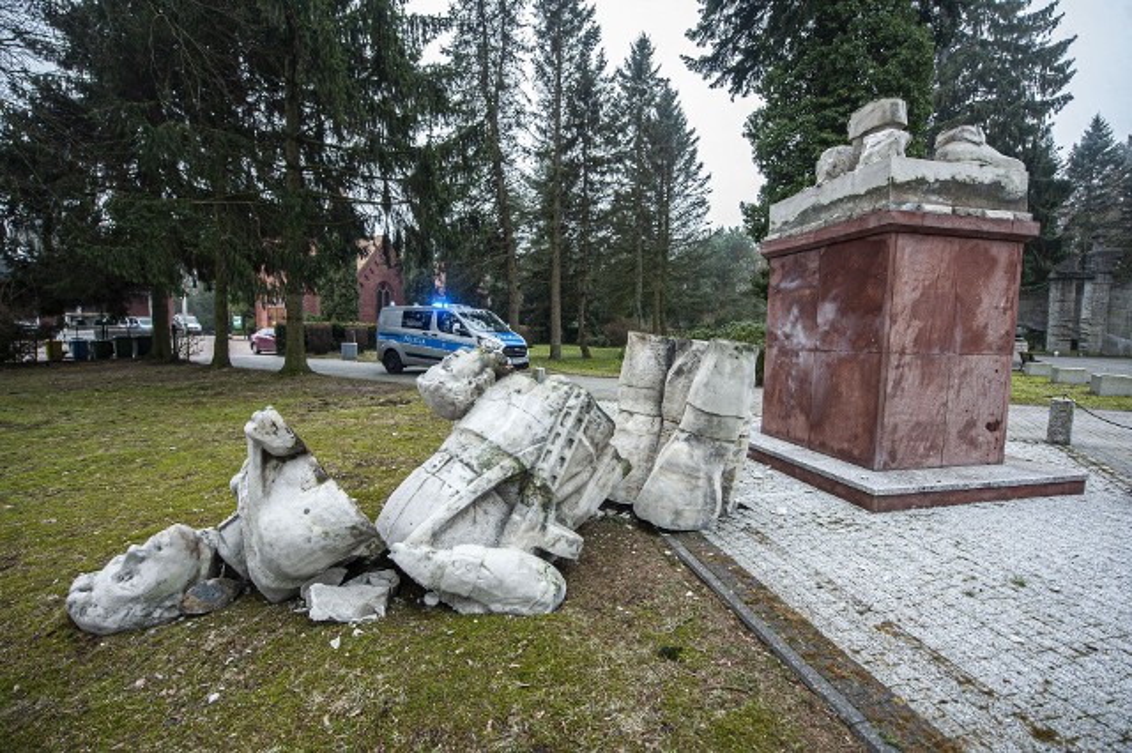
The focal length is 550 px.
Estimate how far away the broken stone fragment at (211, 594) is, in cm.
276.2
